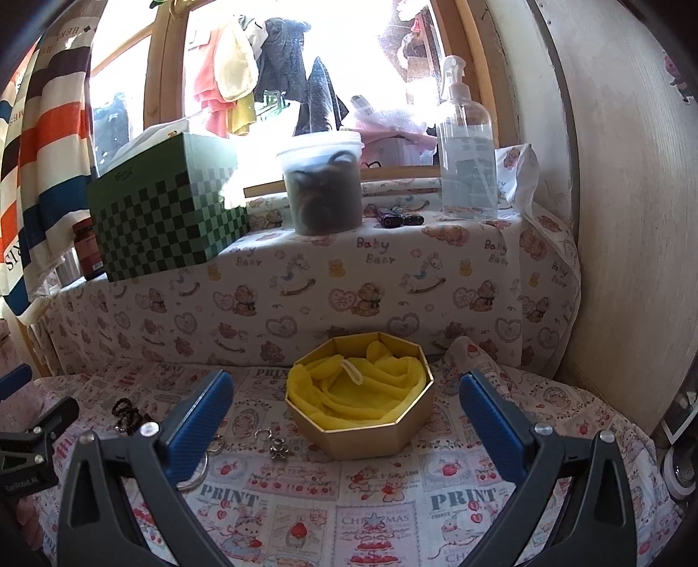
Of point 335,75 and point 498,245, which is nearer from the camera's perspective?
point 498,245

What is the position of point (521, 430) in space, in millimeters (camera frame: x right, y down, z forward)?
(53, 41, 61)

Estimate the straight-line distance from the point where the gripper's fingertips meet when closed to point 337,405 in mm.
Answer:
106

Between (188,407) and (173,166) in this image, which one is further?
(173,166)

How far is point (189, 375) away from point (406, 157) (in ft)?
1.557

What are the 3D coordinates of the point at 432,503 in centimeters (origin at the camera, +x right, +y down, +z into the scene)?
(5.7, 13.9, 13.1)

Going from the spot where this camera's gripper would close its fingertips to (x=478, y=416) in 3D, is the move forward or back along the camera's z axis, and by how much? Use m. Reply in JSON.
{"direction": "back", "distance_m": 0.045}

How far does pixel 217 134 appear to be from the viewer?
1.898ft

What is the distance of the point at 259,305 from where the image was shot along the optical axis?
27.8 centimetres

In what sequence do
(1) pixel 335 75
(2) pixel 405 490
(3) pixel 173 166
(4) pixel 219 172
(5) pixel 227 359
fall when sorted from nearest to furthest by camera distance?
(2) pixel 405 490, (3) pixel 173 166, (4) pixel 219 172, (5) pixel 227 359, (1) pixel 335 75

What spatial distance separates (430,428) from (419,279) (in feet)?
0.474

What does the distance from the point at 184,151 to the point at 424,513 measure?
346 millimetres

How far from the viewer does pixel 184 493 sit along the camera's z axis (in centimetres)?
14.2

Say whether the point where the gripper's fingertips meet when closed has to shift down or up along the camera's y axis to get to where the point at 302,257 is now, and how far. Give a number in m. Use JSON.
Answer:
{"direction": "up", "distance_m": 0.074}

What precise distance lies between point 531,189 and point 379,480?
1.061 ft

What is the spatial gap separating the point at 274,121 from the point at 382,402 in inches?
29.87

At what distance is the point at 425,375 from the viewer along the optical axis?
0.205 m

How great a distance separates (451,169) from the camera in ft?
0.876

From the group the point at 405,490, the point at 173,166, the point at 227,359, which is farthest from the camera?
the point at 227,359

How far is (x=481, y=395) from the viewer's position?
8.4cm

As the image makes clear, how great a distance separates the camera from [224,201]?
0.900ft

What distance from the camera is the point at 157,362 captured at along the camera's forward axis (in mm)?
326

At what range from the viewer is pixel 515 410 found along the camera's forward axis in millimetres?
71

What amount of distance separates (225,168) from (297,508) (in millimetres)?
346

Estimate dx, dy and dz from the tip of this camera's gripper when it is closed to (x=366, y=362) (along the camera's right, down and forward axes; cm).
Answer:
(1.8, 3.0, 12.6)

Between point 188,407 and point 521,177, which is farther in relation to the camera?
point 521,177

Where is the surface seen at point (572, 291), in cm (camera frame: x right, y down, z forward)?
(27.4, -0.4, 24.0)
